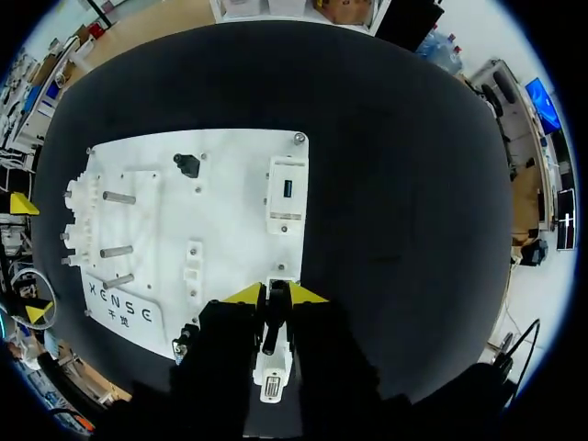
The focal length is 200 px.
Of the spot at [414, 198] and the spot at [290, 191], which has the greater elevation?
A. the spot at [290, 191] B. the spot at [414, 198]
A. the spot at [290, 191]
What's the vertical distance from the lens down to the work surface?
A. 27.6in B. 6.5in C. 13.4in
B. 6.5in
